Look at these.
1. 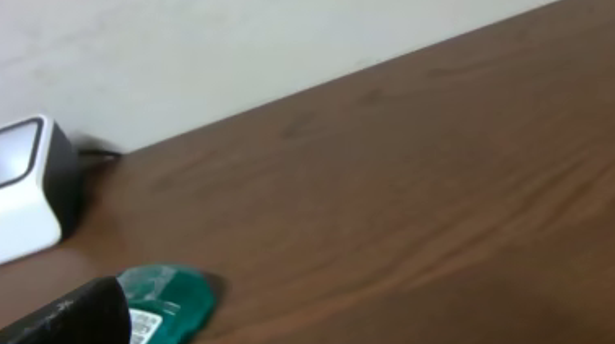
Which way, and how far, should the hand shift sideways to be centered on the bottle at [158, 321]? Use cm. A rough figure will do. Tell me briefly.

Just about 14 cm left.

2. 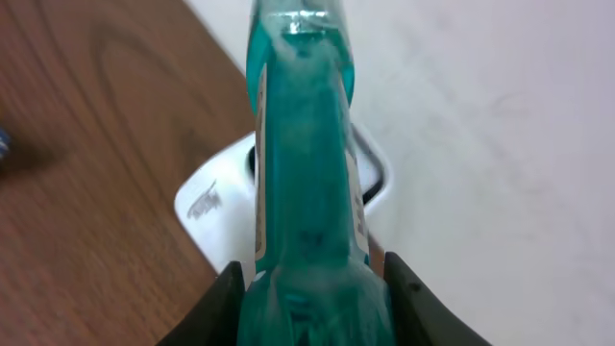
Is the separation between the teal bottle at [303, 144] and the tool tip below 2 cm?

no

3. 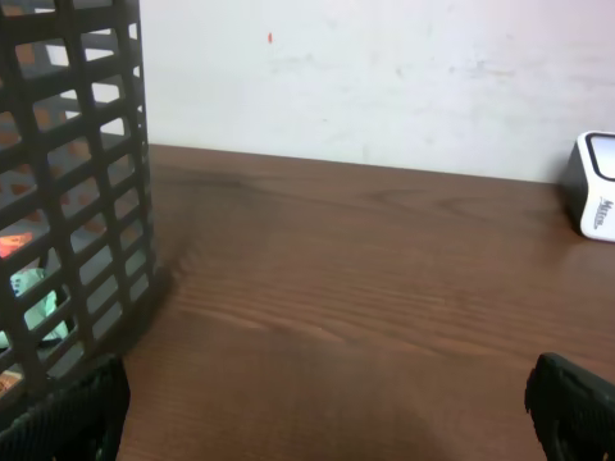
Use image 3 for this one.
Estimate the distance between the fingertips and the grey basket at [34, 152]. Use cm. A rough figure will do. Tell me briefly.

Distance is 16 cm.

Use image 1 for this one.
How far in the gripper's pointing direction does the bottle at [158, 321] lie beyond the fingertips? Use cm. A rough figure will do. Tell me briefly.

17 cm along the approach axis.

